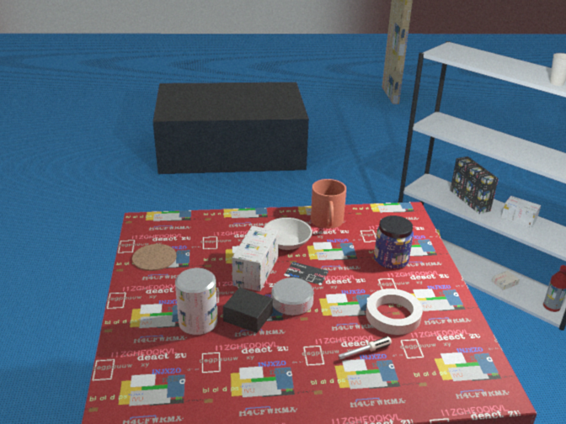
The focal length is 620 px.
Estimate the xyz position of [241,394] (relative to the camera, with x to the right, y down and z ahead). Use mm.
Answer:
(-72, 314, 1079)

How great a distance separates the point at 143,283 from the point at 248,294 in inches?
9.41

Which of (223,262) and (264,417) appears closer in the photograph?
(264,417)

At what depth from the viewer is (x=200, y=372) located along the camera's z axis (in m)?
1.12

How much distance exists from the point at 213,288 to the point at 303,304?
190 mm

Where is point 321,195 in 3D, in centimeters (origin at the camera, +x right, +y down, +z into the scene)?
(9.0, -3.9, 147.2)

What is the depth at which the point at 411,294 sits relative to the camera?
127.3 centimetres

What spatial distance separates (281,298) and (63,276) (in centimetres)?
169.2

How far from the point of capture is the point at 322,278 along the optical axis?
4.428 feet

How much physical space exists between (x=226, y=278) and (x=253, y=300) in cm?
13.8

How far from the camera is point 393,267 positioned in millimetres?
1376

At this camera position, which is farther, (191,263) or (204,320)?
(191,263)

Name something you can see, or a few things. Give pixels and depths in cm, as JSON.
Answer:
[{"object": "mug", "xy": [326, 205], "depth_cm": 148.2}, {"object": "screwdriver", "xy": [369, 347], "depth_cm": 116.1}, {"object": "can", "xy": [196, 301], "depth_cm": 115.0}, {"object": "box", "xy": [248, 310], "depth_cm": 120.3}]

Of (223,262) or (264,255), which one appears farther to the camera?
(223,262)

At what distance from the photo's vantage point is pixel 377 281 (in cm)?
134.7

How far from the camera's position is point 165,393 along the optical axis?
1079mm

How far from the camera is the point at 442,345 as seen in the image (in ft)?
3.89

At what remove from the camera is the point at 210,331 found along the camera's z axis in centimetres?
120.7
